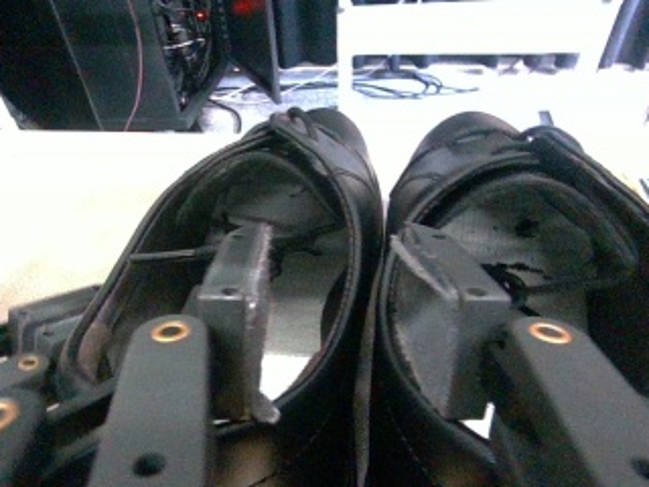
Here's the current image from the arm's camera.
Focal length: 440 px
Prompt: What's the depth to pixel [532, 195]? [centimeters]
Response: 17.5 centimeters

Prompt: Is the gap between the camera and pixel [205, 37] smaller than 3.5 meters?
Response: yes

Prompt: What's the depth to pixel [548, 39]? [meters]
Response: 1.287 meters

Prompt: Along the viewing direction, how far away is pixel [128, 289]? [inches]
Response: 5.2 inches

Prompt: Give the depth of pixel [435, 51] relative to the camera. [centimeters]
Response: 139.0 centimeters

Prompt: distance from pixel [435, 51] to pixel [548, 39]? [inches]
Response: 12.1 inches

